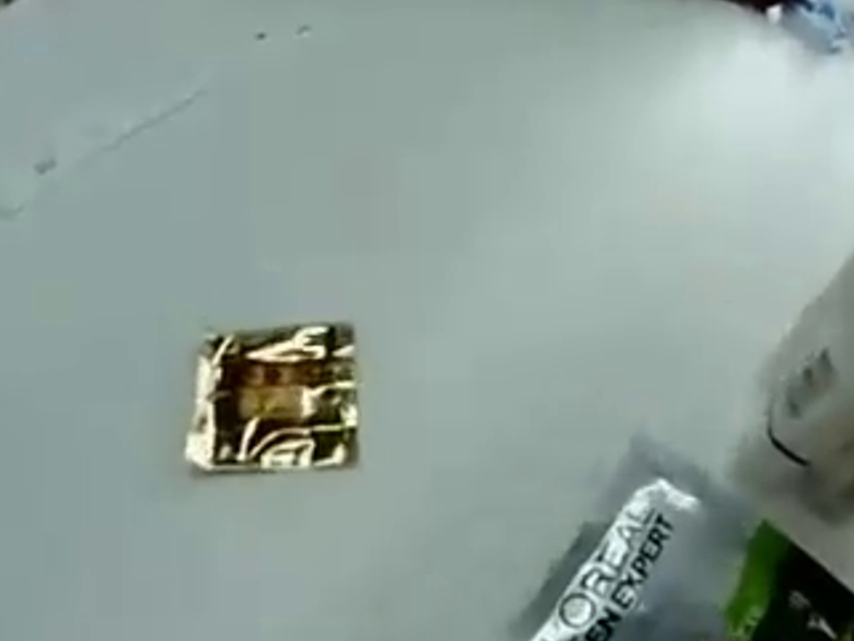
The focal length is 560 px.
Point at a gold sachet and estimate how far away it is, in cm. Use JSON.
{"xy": [278, 397], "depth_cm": 21.4}
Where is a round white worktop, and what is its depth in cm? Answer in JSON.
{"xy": [416, 113], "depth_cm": 31.6}
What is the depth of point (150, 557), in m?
0.182
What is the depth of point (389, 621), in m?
0.175
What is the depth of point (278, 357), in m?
0.223
